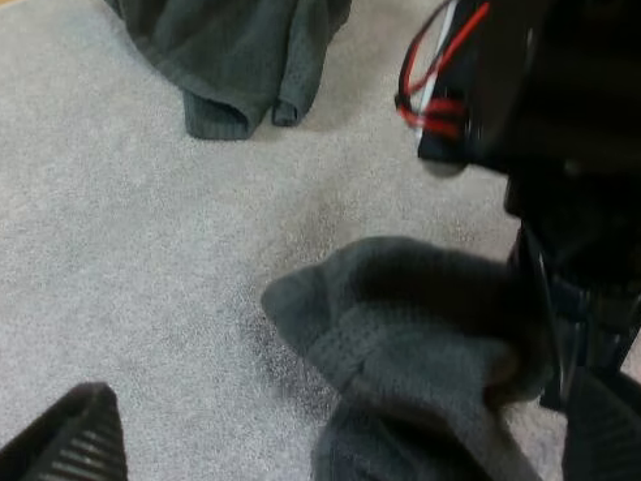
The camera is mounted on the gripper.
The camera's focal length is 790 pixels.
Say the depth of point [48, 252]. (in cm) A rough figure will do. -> About 48 cm.
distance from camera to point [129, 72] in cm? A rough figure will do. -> Roughly 58 cm from the viewpoint.
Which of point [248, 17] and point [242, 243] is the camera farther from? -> Point [248, 17] sits farther back.
